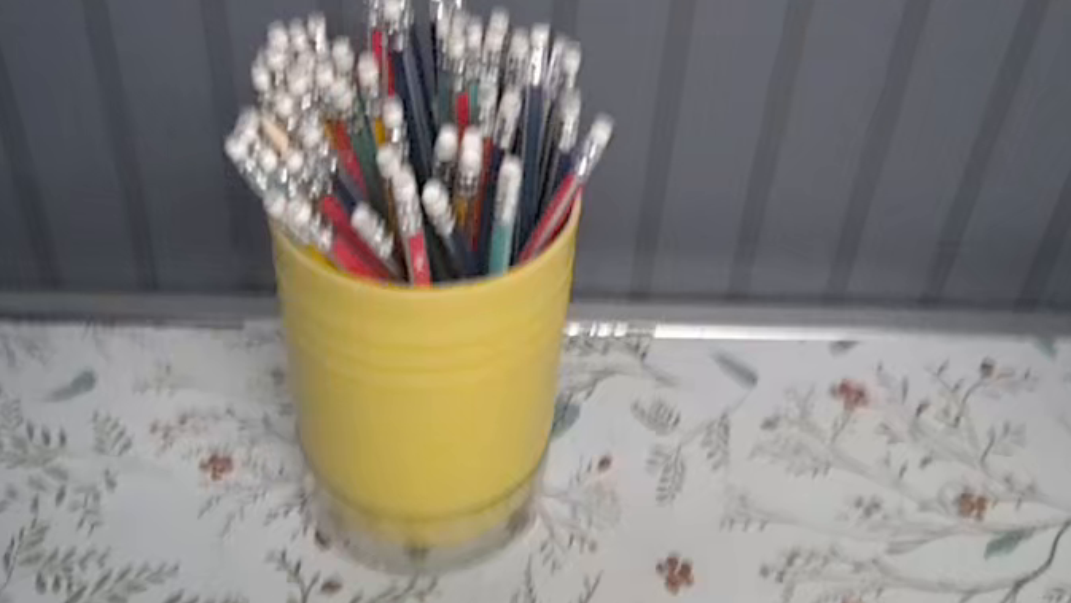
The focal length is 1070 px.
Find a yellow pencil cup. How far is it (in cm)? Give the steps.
Position in the image: (419, 373)
Opposite edges: (297, 406), (555, 382)
Apparent size = √((555 - 297)² + (406 - 382)²) = 259 px
Real size ≈ 9.7 cm
Distance = focal length · real size / apparent size = 1070 · 9.7 / 259 = 40.1 cm
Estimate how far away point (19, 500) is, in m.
0.476
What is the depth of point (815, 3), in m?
0.493
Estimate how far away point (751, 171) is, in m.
0.546
